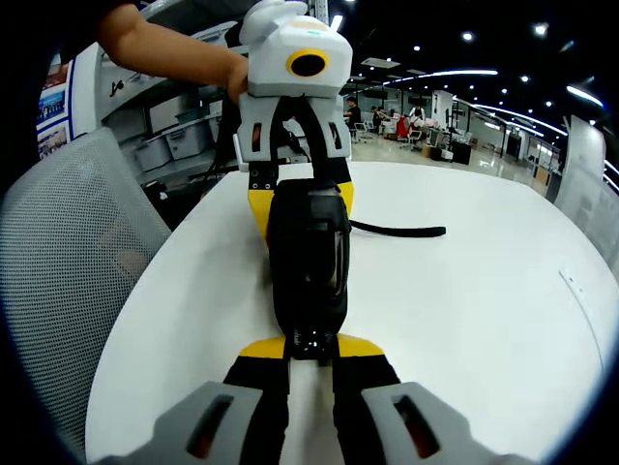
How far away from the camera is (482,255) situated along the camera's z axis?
18.1 cm

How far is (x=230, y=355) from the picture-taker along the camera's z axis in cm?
11.4

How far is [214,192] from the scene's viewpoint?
357 millimetres

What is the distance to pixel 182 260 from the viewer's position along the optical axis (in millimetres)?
196

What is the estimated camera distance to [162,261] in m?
0.193

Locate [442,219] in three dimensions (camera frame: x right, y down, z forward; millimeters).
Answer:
(180, -28, 246)

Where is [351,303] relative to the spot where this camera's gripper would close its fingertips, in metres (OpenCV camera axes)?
(0.024, -0.013, 0.023)

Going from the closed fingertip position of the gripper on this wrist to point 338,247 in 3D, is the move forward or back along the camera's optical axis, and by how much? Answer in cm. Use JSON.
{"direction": "back", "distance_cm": 2.3}

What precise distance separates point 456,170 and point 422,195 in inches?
12.56

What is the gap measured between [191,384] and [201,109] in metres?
1.521

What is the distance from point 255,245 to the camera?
213 mm

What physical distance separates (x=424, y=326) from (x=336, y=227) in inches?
4.02

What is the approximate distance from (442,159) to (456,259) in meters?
4.702

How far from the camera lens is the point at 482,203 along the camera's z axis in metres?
0.296

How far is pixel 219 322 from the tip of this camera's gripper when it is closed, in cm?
7.7

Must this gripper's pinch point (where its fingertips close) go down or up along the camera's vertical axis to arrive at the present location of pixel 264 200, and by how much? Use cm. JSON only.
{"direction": "up", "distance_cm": 9.1}

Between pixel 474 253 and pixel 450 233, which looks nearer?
pixel 474 253

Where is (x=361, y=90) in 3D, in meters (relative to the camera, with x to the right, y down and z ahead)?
(1.366, -4.316, 4.686)

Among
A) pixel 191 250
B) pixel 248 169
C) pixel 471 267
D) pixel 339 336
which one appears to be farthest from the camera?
pixel 191 250

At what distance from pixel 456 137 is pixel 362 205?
17.196 ft

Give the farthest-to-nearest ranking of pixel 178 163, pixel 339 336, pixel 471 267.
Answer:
pixel 178 163 > pixel 471 267 > pixel 339 336

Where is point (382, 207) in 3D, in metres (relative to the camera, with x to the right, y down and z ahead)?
(0.096, -0.044, 0.275)

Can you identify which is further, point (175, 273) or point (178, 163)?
point (178, 163)

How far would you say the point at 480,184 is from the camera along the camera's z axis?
39.3 cm

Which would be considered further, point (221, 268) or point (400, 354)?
point (221, 268)

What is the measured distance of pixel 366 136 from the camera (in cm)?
482.8

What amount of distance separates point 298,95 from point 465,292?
223mm
